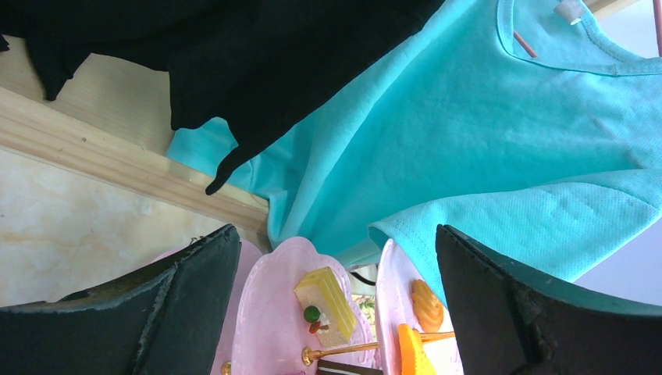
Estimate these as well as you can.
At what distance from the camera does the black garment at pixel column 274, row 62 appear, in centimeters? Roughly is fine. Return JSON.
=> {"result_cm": 27}
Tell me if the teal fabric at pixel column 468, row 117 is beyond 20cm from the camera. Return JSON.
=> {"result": true}
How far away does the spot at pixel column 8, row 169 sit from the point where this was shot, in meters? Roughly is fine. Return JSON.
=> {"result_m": 0.25}
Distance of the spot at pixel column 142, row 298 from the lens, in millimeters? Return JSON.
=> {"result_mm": 75}
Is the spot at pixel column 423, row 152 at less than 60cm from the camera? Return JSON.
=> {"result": true}
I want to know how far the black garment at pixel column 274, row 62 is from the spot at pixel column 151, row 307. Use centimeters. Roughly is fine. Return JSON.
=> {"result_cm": 23}
